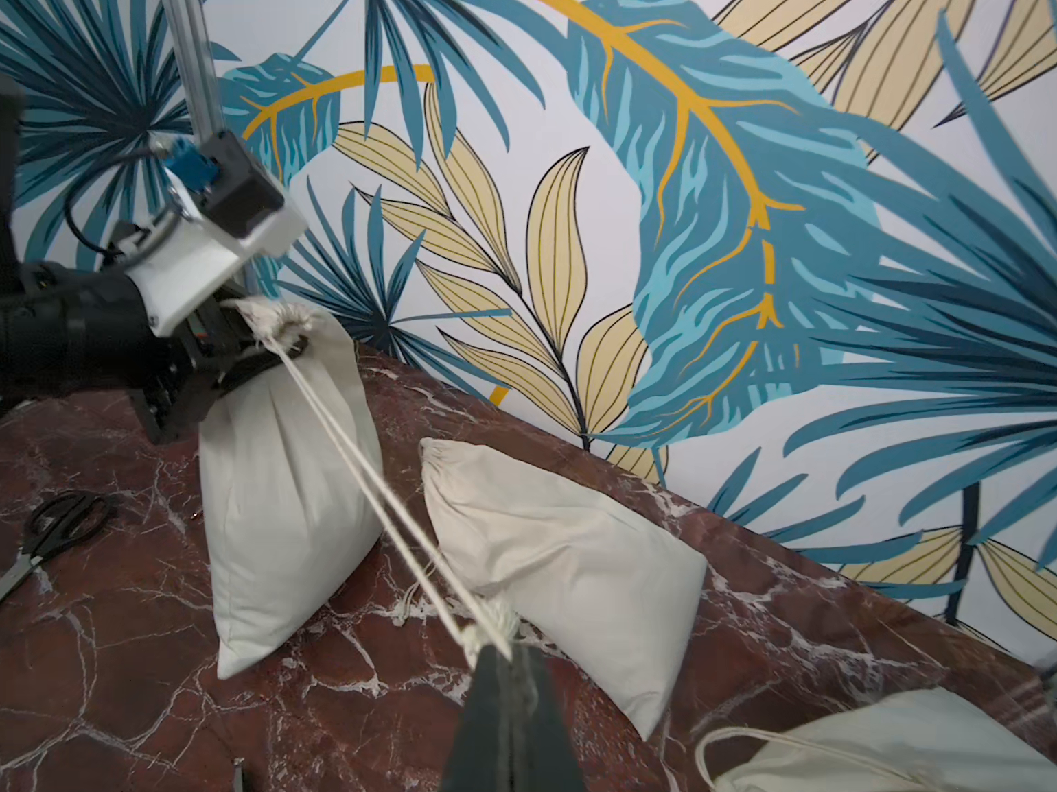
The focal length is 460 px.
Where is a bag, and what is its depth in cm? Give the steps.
Position in the image: (543, 544)
Opposite edges: (432, 439), (682, 656)
Span in the image = sqrt((682 - 432)^2 + (656 - 439)^2) = 331 px
Real span ≈ 27.4 cm
Distance from the camera = focal length * real span / span in the image = 460 * 27.4 / 331 = 38.1 cm
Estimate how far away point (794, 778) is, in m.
0.28
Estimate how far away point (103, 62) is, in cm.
57.9
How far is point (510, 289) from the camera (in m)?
0.60
